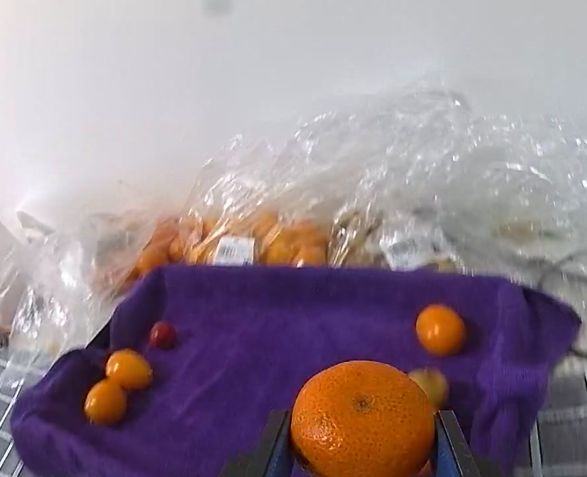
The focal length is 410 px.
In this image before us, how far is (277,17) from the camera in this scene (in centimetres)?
39.5

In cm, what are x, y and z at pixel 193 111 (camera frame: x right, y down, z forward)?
(-12.6, -15.9, 47.9)

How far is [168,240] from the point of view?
1.568ft

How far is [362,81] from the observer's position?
15.74 inches

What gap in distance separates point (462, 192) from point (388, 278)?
0.114 m

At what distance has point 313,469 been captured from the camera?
0.306 feet

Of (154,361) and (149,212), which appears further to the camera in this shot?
(149,212)

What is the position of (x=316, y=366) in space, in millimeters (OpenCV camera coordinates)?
(15, 89, 274)

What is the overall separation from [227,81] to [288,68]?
0.076m

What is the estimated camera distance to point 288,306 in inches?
13.27

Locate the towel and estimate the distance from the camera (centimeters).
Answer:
[289,317], 32.9 centimeters

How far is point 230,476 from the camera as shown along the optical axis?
80 millimetres

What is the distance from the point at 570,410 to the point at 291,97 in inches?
15.51

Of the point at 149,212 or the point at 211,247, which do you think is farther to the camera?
the point at 149,212

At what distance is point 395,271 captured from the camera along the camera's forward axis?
11.71 inches

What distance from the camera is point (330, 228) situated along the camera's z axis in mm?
400

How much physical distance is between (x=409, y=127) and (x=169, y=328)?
28.9cm
